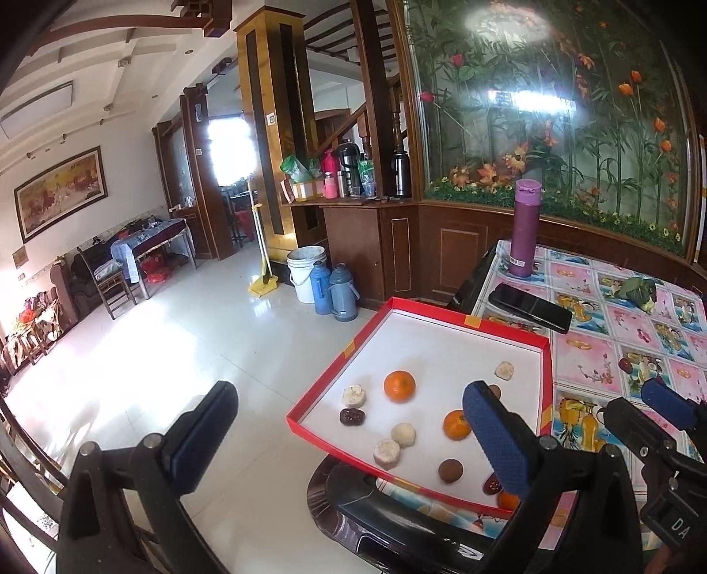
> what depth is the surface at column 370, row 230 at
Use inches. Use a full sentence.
Looking through the camera, the surface at column 370, row 230 is about 62.0 in away.
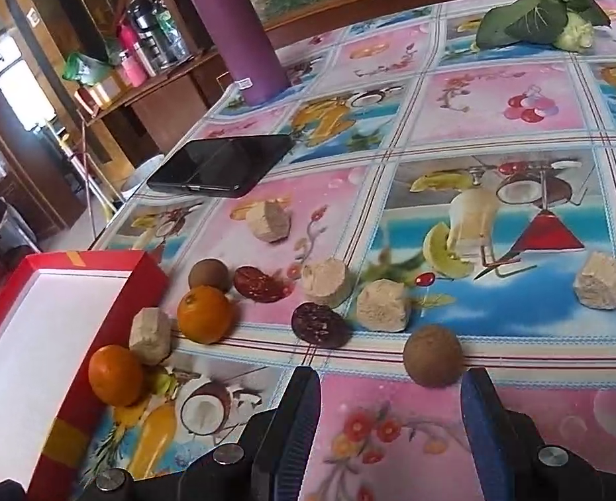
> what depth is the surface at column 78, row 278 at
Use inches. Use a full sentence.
Looking through the camera, the surface at column 78, row 278 is about 13.6 in away.
